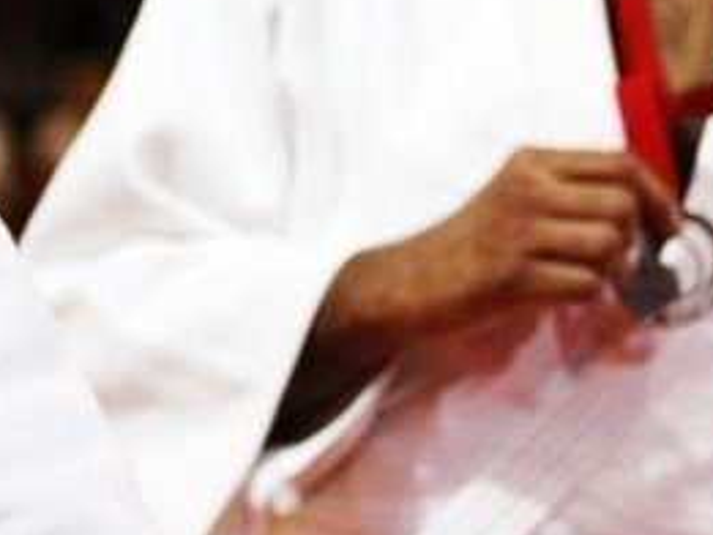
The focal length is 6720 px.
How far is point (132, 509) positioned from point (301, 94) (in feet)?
6.12

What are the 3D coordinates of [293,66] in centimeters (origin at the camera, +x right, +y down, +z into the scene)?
(-5, -17, 581)

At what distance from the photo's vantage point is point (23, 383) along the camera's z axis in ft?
13.0

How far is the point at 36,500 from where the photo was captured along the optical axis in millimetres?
3873

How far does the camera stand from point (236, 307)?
5.64 metres

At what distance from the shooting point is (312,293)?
5563 millimetres

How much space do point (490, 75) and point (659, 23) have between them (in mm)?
250

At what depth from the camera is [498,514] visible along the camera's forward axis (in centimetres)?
554

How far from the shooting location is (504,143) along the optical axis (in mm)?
5622

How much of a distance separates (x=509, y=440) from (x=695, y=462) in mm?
155

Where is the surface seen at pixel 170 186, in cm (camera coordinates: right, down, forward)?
(-16, -7, 585)

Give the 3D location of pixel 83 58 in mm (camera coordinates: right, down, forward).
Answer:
(-972, -743, 23872)

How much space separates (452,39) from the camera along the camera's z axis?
5.71 meters

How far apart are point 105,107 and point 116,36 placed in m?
18.5

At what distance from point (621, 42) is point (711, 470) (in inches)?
15.6

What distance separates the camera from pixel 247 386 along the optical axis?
5.65 m

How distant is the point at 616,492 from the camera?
219 inches

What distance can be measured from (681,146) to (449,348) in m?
0.29
